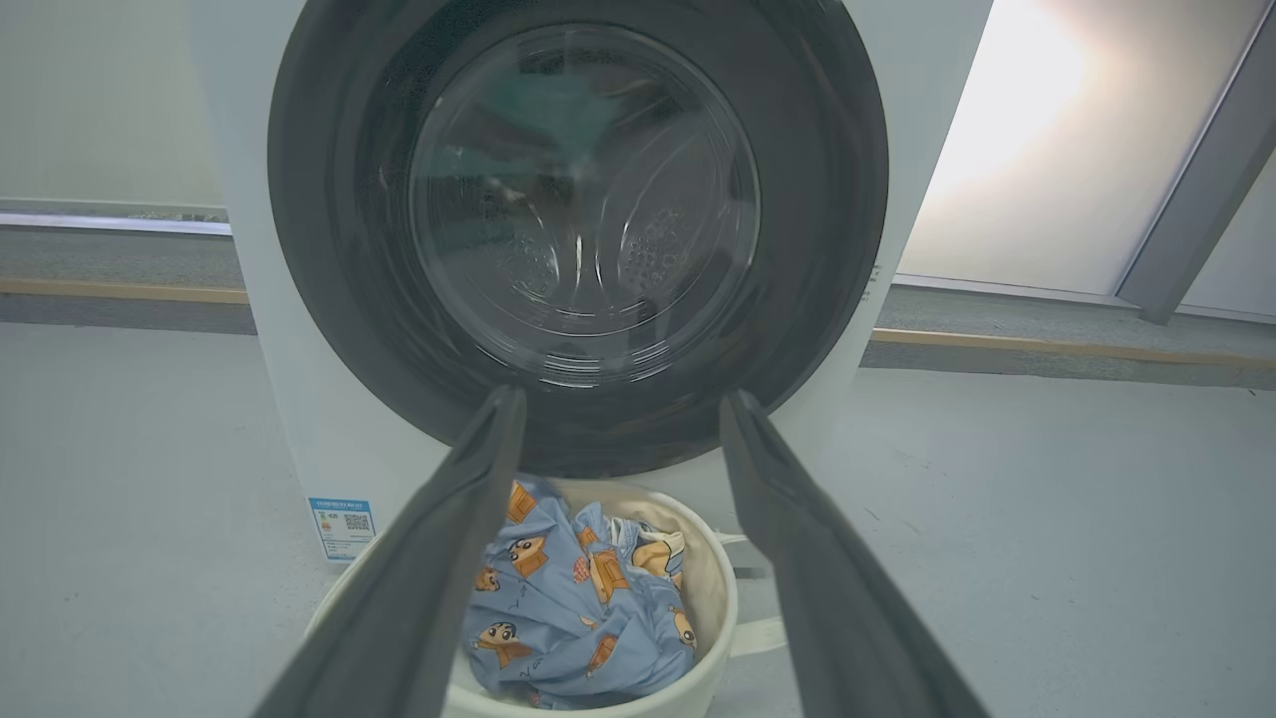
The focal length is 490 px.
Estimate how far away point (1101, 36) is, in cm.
118.9
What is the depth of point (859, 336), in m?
0.497
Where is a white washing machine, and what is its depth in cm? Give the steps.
Pixel: (573, 195)
Edges: (244, 280), (888, 280)
Size in pixels = 888 − 244 = 644 px
Real size ≈ 58.3 cm
Depth = focal length × real size / size in pixels = 490 × 58.3 / 644 = 44.4 cm
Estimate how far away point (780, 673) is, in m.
0.573
